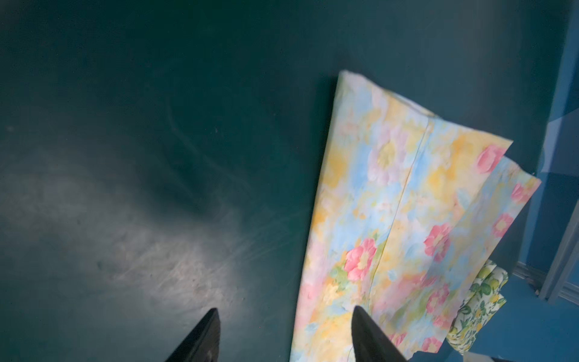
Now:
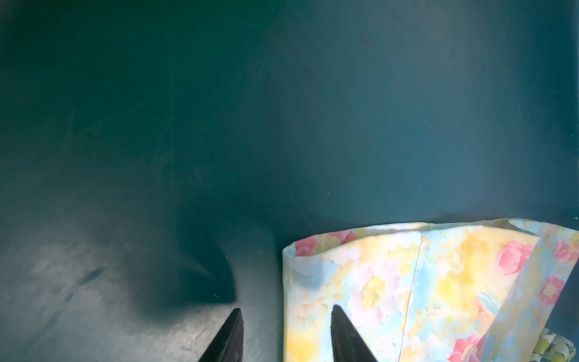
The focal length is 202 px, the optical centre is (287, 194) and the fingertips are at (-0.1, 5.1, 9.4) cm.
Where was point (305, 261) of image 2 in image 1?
[357, 78]
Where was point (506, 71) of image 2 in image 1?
out of view
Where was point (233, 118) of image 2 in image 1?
out of view
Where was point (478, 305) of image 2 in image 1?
[455, 199]
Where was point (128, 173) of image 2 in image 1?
out of view
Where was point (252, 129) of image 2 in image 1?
out of view
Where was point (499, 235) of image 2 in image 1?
[482, 139]
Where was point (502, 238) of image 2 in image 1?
[484, 141]
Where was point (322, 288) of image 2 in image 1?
[360, 116]
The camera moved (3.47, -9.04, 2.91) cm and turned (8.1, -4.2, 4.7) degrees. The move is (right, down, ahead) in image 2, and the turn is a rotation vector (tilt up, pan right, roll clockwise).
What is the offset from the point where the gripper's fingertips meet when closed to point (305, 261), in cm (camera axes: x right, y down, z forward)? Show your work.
In image 1: (357, 78)
Lens distortion: small
With the camera's turn undone = (357, 78) rotated by (-8.1, 4.2, -4.7) degrees = (360, 105)
Shift in y = 105 − 261 = -156 px
Pixels from centre = 105 − 194 = -89 px
Depth = (focal length × move down − pixels from centre × move ahead) / shift = (202 × (-9.04) − (-89) × 2.91) / (-156) = (-1826.08 − (-258.99)) / (-156) = -1567.09 / (-156) = 10.0 cm
Right of the camera ≈ 0.9 cm
Down from the camera ≈ 3.1 cm
Offset = (right, down, depth) − fingertips = (0.9, 3.1, 10.0) − (-0.1, 5.1, 9.4) = (1.0, -2.0, 0.6) cm
Is that point where the fingertips would close? maybe
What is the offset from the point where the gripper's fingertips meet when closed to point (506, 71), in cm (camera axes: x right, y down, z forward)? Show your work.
In image 1: out of view, so can't triangulate
Depth by eye ≈ 17.0 cm
Right of the camera ≈ 18.4 cm
Down from the camera ≈ -9.8 cm
Offset = (right, down, depth) − fingertips = (18.4, -9.8, 17.0) − (-0.1, 5.1, 9.4) = (18.5, -14.9, 7.6) cm
Is that point where the fingertips would close? no
